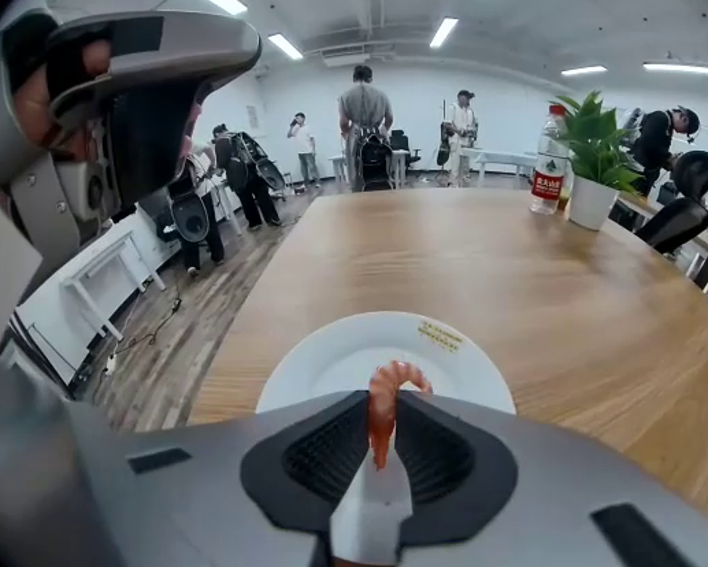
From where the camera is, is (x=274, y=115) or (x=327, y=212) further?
(x=274, y=115)

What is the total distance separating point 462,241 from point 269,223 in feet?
9.783

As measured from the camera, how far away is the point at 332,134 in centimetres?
447.3

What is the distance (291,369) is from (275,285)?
0.423ft

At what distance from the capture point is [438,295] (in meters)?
0.187

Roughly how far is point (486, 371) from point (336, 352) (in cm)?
10.1

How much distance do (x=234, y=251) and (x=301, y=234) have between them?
2423mm

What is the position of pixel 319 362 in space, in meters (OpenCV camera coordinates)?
(-0.025, 0.055, 0.141)

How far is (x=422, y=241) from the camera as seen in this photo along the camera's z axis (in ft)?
0.906

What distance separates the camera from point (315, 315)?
0.190 metres

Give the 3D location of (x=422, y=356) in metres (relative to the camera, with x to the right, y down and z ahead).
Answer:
(0.047, 0.051, 0.133)

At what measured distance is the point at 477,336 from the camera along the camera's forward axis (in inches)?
5.60

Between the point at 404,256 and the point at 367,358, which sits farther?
the point at 404,256

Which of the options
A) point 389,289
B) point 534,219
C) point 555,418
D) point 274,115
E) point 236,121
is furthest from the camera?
point 274,115

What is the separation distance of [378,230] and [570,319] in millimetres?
276

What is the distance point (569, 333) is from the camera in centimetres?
11.9

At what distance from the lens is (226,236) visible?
2865 millimetres

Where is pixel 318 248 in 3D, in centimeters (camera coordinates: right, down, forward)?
(-5.2, -5.0, 29.9)

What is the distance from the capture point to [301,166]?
15.423ft

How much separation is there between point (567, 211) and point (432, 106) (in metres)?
5.480

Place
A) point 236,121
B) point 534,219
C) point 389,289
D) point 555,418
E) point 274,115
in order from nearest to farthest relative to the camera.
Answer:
1. point 555,418
2. point 389,289
3. point 534,219
4. point 236,121
5. point 274,115

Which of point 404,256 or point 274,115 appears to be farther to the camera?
point 274,115

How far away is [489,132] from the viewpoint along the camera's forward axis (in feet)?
12.507
